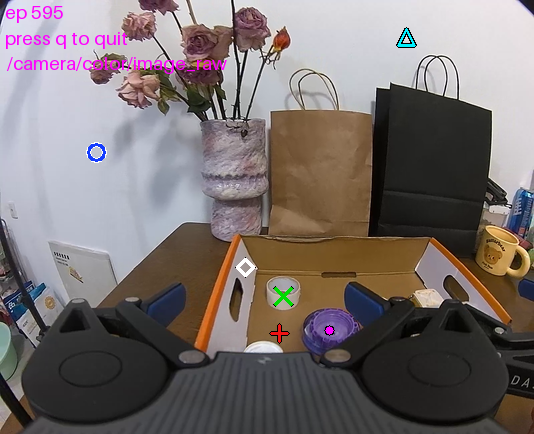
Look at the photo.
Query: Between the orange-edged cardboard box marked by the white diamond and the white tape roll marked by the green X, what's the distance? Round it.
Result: Around 3 inches, point to point.
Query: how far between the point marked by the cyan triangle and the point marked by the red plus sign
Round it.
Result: 24 inches
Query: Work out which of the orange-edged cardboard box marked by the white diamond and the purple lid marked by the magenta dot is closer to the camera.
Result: The purple lid is closer to the camera.
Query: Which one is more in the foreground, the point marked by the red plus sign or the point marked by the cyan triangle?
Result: The point marked by the red plus sign is closer to the camera.
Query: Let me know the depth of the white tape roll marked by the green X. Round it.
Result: The camera is 12 inches from the white tape roll marked by the green X.
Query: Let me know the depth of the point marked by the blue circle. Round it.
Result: About 23 inches from the camera.
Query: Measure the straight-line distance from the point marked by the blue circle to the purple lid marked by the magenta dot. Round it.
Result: Roughly 29 inches in a straight line.
